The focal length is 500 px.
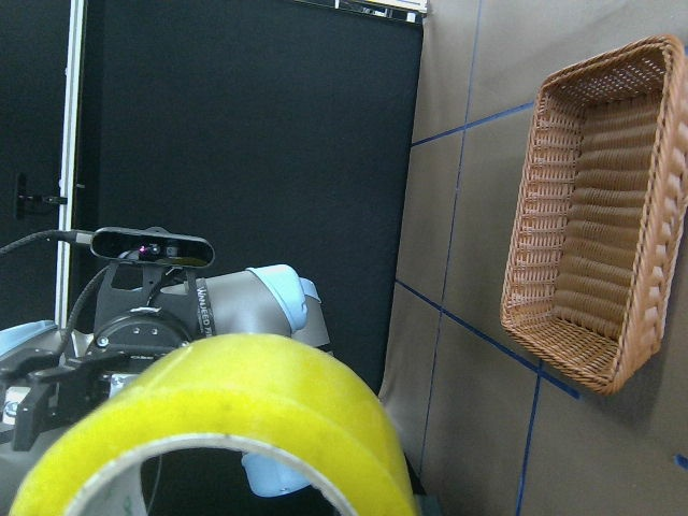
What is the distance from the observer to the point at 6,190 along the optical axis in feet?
4.339

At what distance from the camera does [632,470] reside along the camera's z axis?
524mm

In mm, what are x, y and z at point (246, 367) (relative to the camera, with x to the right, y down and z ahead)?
(-24, 27, 120)

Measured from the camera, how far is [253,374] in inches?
4.58

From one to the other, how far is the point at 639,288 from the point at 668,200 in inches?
3.55

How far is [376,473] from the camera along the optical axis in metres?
0.103

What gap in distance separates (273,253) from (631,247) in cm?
107.4

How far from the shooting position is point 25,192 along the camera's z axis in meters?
1.276

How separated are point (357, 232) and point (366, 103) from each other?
0.377m

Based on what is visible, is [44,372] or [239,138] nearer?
[44,372]

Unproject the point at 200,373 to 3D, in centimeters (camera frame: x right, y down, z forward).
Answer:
(-3.3, 2.7, 11.5)

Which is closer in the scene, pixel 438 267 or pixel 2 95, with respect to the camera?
pixel 438 267

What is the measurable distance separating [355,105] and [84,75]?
738 mm

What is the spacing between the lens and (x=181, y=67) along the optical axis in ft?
4.494

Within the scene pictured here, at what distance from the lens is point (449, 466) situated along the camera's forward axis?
98.8 cm

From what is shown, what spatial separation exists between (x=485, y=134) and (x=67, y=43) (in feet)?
3.586

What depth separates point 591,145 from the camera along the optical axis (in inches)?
24.63

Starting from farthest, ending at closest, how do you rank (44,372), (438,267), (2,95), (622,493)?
1. (2,95)
2. (438,267)
3. (622,493)
4. (44,372)

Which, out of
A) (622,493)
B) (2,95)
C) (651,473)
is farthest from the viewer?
(2,95)

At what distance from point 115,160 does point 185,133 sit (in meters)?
0.206

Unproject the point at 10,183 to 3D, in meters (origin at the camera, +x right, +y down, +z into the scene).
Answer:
(-0.890, -0.194, 1.315)

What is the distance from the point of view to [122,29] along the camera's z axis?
4.383ft

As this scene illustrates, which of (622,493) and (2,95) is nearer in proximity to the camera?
(622,493)
